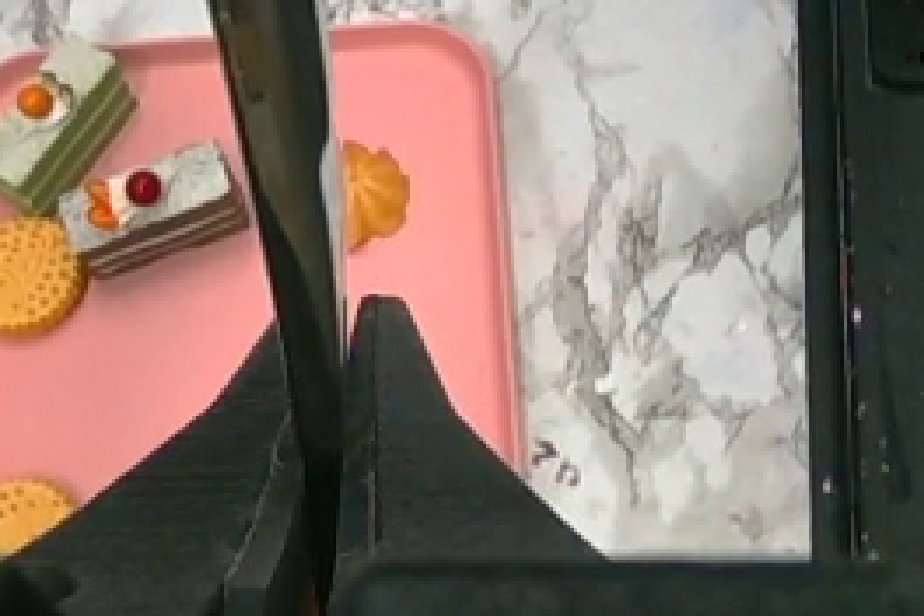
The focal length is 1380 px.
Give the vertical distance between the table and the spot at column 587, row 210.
0.0 centimetres
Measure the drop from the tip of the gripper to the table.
35.1 centimetres
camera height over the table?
49.2 centimetres
